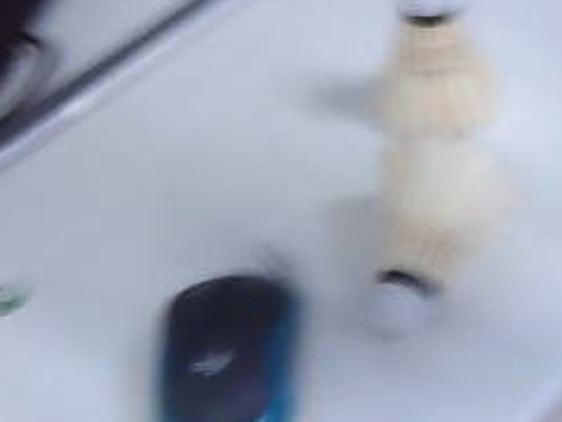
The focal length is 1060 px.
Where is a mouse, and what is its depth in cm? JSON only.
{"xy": [225, 385], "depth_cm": 41.9}
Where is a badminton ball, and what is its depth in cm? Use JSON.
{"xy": [434, 85], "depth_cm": 51.4}
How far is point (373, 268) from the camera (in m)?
0.493
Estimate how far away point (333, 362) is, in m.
0.464
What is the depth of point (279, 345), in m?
0.438
